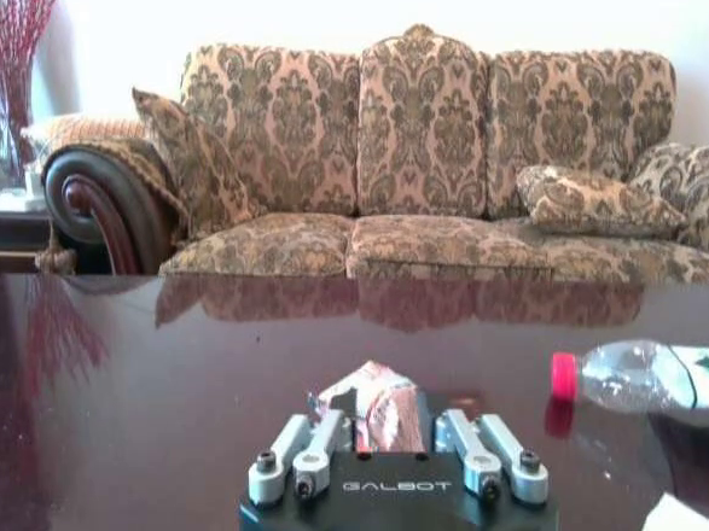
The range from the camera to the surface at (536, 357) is 46.7 cm.
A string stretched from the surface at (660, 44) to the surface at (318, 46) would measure 161.9 cm.
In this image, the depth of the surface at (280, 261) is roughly 111.7 cm.
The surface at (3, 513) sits 27.1 cm from the camera.
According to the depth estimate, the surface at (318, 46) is 190.9 cm from the camera.
